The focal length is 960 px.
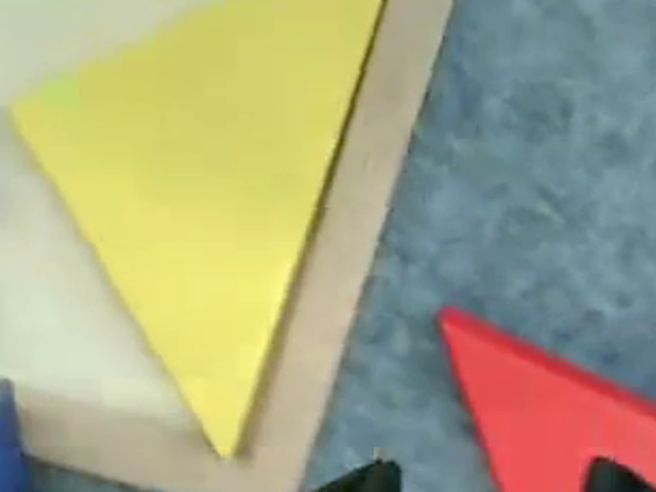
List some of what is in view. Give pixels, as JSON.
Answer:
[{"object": "red triangle", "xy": [646, 471]}]

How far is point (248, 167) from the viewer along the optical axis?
155 millimetres

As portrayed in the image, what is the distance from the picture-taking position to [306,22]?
0.15 metres

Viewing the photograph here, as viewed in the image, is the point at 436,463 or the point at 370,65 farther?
the point at 436,463

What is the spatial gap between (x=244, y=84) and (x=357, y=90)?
1.7cm

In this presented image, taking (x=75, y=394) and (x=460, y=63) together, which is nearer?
(x=460, y=63)

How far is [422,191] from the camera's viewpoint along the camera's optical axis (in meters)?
0.16

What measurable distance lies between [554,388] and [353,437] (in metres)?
0.04

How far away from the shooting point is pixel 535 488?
164mm

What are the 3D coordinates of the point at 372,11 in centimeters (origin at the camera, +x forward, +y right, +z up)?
(14.6, 0.7, 3.5)

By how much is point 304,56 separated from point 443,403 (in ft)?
0.21

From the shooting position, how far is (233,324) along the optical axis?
162mm

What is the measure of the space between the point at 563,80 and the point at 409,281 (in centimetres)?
4.2

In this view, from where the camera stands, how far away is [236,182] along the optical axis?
156 mm

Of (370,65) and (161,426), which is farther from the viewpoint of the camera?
(161,426)

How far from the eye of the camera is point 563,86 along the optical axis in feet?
0.50

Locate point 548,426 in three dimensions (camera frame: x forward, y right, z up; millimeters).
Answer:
(161, 37, -31)

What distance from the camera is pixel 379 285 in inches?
6.55
